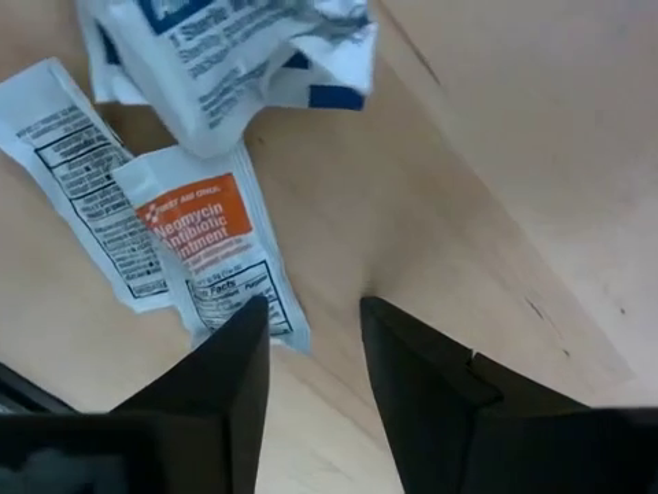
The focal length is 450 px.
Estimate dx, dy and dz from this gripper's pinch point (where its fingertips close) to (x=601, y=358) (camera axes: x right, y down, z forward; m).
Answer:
(0.066, 0.009, 0.005)

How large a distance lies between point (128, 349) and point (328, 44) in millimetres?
97

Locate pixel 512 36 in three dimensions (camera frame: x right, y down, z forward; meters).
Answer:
(0.030, -0.035, 0.076)

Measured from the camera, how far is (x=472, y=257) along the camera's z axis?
100 millimetres

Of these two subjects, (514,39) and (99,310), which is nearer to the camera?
(514,39)

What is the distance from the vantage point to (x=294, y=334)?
0.366 ft

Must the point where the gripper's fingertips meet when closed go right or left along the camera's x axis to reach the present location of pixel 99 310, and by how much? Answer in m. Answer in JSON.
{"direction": "left", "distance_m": 0.061}

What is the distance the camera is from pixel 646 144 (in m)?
0.085

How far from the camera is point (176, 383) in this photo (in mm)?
63

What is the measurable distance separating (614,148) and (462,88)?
0.101 ft

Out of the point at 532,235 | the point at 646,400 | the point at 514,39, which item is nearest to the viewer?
the point at 514,39

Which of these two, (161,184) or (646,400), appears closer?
(161,184)

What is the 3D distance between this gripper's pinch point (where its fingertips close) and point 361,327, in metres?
0.008

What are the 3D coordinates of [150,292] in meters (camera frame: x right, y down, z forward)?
(-0.044, 0.011, 0.106)

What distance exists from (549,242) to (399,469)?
55 mm

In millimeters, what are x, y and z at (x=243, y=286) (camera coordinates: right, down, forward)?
(-20, 9, 101)

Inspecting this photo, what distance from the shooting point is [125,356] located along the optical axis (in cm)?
12.2

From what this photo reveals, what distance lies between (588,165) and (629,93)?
13 millimetres

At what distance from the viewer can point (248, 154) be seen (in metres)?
0.088

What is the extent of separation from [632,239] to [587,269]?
0.033 ft

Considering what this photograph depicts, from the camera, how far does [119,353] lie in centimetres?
12.2

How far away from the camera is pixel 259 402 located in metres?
0.084

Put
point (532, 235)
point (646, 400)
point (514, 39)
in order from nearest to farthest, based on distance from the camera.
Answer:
point (514, 39), point (532, 235), point (646, 400)

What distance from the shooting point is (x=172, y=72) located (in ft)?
0.239

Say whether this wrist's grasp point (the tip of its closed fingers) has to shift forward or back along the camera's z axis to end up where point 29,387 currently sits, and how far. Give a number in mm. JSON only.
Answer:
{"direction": "forward", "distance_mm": 22}

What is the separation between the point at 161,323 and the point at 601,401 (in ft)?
0.384
